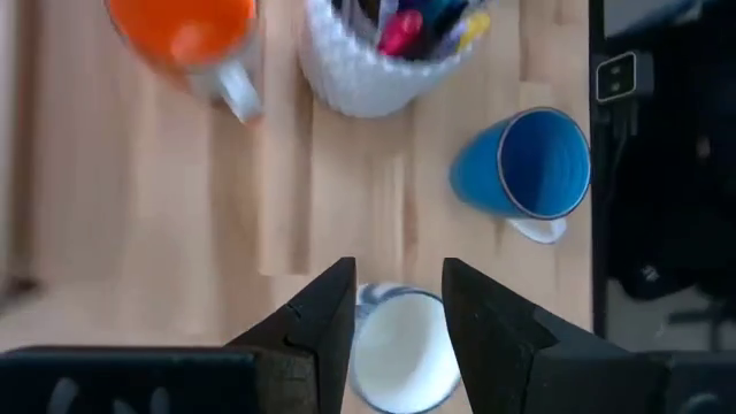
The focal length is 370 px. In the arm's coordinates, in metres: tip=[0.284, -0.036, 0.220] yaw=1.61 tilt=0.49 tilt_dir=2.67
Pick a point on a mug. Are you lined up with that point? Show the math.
Mug: at (396, 352)
Going straight down, the gripper lands at: (317, 249)
Gap right in the picture: about 0.040 m
Gap up in the picture: about -0.065 m
Picture right, in the arm's axes = (cos(yaw), sin(yaw)) = (cos(1.61), sin(1.61)) = (-0.039, 0.999)
Picture up, in the arm's axes = (-sin(yaw), cos(yaw)) = (-0.999, -0.039)
Move = gap right * picture right + gap up * picture up = 0.040 * (-0.039, 0.999) + (-0.065) * (-0.999, -0.039) = (0.063, 0.042) m
Goal = tip + move = (0.284, -0.036) + (0.063, 0.042) = (0.347, 0.006) m
Distance to move = sqrt(0.063^2 + 0.042^2) = 0.076 m
Lined up (within 0.02 m)? 0.076 >= 0.02, so no
